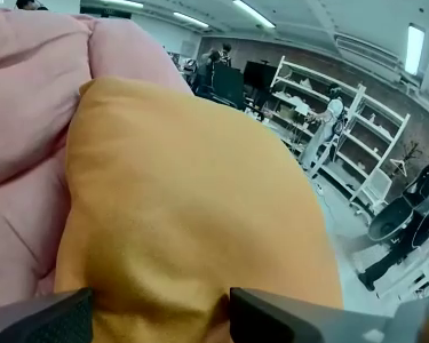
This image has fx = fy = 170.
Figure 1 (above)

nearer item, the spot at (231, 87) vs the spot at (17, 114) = the spot at (17, 114)
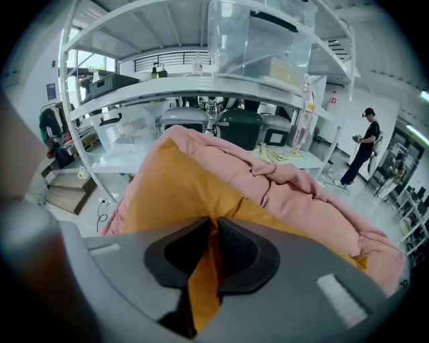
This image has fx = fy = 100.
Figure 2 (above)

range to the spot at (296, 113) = 0.9 meters
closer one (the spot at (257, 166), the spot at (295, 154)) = the spot at (257, 166)
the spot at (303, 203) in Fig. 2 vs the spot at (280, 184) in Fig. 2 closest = the spot at (303, 203) in Fig. 2
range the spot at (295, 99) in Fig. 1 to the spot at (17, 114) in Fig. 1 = 4.8 meters
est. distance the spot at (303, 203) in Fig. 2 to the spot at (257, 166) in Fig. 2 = 0.1 meters
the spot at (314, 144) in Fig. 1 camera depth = 3.7 meters
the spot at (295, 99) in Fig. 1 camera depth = 4.1 meters
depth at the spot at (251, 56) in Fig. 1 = 4.9 meters
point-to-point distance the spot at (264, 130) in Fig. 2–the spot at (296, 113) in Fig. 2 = 0.7 meters
